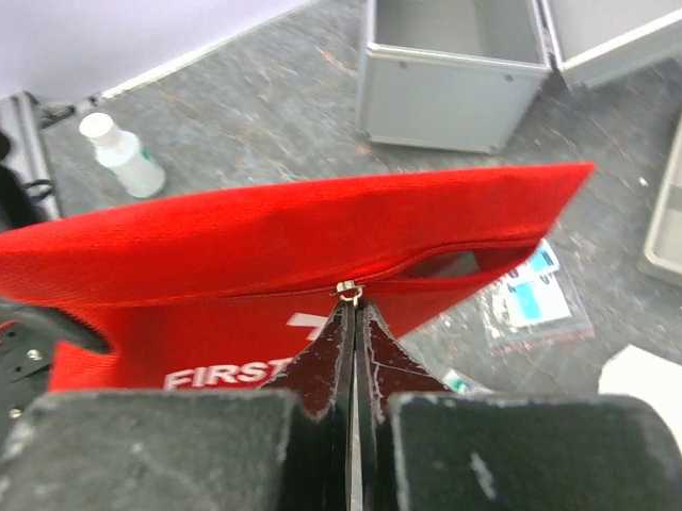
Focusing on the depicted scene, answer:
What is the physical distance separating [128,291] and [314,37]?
58.6 centimetres

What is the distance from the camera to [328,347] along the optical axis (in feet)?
0.331

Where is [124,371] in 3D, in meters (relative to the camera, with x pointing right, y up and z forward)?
(-0.066, -0.035, 0.142)

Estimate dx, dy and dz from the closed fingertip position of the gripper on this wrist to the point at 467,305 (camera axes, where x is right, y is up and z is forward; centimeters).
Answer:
(11.1, -2.8, 26.9)

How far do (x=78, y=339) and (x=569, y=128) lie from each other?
51.2 centimetres

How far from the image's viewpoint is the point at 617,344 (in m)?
0.384

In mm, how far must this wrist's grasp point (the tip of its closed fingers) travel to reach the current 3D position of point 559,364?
306

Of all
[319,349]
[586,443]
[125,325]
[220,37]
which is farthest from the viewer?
[220,37]

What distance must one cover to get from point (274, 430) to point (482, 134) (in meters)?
0.471

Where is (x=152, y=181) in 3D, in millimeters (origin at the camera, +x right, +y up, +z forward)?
(-209, 83, 521)

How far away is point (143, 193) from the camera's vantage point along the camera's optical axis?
52.7cm

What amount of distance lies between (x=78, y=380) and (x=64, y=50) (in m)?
0.649

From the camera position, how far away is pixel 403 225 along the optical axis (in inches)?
4.70

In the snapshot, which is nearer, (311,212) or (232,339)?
(311,212)

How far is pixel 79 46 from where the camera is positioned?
0.635 meters

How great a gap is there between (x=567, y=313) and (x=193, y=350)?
35.3cm

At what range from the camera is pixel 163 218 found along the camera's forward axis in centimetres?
10.4

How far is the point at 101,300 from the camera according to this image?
0.114 m

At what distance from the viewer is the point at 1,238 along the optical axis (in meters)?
0.101

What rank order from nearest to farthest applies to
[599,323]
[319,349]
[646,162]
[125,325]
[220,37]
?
[319,349] < [125,325] < [599,323] < [646,162] < [220,37]

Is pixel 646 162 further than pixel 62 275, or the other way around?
pixel 646 162

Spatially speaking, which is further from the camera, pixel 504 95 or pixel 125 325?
pixel 504 95

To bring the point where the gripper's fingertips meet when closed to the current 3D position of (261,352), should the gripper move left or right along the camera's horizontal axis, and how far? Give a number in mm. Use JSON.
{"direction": "left", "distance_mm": 31}

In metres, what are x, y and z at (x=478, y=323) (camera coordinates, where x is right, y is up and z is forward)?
(0.125, -0.061, 0.410)

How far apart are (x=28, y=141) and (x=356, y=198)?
646mm

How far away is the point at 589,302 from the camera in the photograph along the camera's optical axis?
40.3 centimetres

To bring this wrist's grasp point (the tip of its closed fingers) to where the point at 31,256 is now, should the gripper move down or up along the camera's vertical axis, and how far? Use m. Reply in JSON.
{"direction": "up", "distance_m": 0.017}
